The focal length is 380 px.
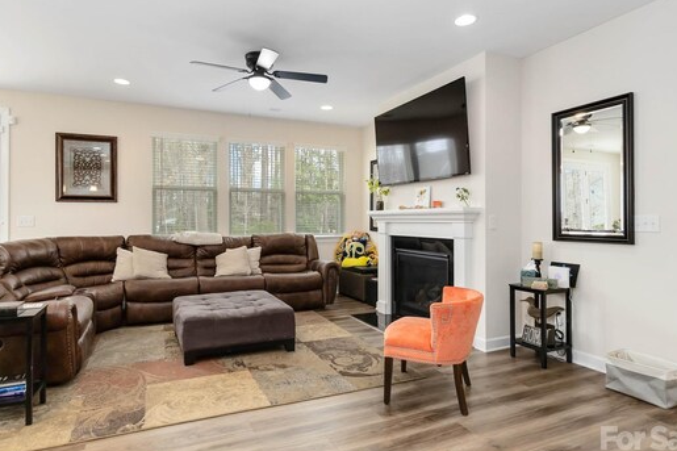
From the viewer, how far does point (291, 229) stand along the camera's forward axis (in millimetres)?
6124

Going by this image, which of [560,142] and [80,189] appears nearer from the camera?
[560,142]

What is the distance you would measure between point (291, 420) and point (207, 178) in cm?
409

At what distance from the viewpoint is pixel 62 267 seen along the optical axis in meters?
4.36

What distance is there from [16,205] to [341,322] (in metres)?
4.25

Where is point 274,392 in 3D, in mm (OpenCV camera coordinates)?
(-462, 1178, 2689)

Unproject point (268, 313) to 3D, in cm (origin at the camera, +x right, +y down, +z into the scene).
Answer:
(-63, 78, 339)

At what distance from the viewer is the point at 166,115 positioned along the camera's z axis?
17.4 ft

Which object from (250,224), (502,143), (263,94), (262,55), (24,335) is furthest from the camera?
(250,224)

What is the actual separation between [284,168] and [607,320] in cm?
446

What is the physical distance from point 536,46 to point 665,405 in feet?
9.78

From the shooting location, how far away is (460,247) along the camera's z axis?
3847 millimetres

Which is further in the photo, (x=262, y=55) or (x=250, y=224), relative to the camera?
(x=250, y=224)

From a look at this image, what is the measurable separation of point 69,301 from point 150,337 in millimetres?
1244

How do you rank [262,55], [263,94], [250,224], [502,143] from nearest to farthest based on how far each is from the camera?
1. [262,55]
2. [502,143]
3. [263,94]
4. [250,224]

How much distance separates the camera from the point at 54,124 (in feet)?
15.4

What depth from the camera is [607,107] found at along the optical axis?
3.19m

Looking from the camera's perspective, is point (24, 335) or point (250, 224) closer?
point (24, 335)

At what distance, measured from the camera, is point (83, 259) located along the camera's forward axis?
14.8 ft

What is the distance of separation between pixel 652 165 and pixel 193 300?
4.00 metres

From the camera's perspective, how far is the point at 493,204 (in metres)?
3.74

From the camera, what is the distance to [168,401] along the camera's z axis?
2.52 meters

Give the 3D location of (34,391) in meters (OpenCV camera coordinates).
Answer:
(-1.95, 1.06, 2.35)
